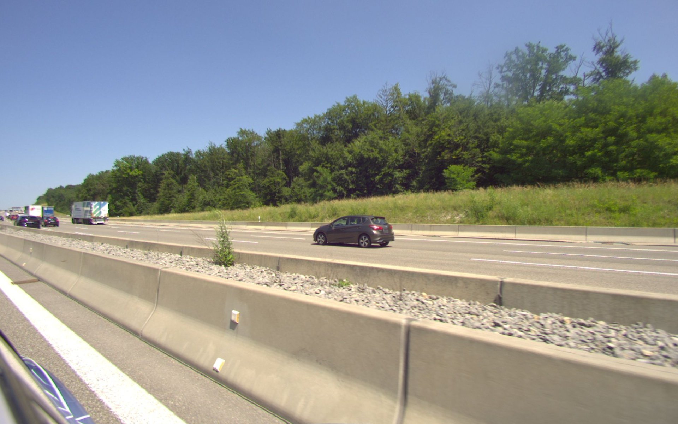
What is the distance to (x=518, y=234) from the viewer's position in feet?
69.4

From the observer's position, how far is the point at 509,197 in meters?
27.3

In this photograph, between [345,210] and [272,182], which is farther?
[272,182]

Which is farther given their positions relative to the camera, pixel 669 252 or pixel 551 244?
pixel 551 244

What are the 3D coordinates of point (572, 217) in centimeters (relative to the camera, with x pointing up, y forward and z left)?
(-44, 2278, -1542)

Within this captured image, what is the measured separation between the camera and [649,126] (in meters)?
28.3

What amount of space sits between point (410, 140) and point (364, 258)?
144ft

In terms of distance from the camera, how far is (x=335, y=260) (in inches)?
462

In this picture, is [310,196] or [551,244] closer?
[551,244]

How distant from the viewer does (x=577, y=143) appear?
30821 mm

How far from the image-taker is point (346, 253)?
562 inches

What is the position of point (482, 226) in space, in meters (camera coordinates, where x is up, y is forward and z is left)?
(-0.96, 22.55, -9.54)

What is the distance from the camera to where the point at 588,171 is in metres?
33.8

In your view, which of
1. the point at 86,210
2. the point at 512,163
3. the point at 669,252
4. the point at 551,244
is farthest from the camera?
the point at 86,210

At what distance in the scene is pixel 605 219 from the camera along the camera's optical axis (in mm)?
21726

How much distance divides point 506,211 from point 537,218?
2.19 metres

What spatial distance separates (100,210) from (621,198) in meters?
67.3

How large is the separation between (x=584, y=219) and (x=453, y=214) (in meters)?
9.01

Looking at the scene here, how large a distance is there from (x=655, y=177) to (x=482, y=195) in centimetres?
1291

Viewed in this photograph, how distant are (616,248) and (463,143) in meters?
27.9

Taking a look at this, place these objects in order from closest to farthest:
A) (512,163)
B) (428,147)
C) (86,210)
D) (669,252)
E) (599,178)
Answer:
(669,252)
(599,178)
(512,163)
(428,147)
(86,210)

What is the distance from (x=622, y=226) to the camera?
20.6m

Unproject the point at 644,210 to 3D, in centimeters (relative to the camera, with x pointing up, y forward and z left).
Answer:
(0, 1990, -1758)
